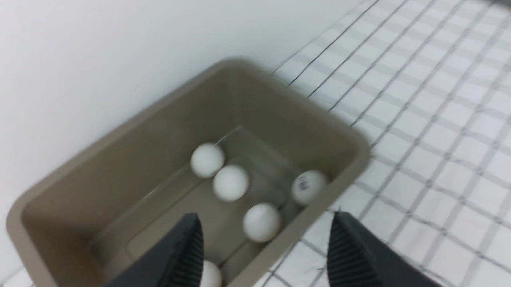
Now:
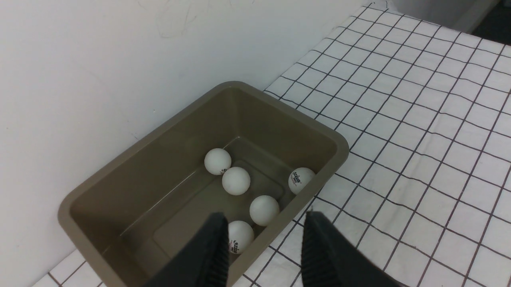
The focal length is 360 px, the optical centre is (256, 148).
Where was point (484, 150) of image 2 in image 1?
out of view
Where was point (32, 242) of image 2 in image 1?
out of view
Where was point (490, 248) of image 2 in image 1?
out of view
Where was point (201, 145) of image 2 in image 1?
[191, 136]
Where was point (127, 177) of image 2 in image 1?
[98, 173]
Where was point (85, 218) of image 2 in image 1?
[41, 222]
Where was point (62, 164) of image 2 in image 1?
[11, 155]
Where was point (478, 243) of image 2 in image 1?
out of view
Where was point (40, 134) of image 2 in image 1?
out of view
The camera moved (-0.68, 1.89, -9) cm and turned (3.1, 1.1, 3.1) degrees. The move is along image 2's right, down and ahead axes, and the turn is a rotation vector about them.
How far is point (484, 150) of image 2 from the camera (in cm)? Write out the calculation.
Match in image 1: out of view, so can't triangulate
Depth by eye ≈ 52.3 cm
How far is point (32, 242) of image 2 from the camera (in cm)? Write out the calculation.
Match in image 1: out of view, so can't triangulate
Depth by eye ≈ 44.0 cm
